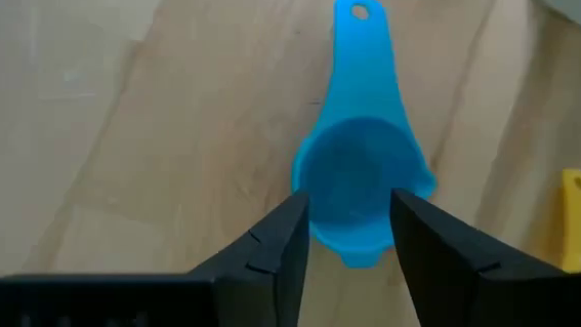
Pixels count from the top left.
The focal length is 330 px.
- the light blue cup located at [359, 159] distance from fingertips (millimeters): 67
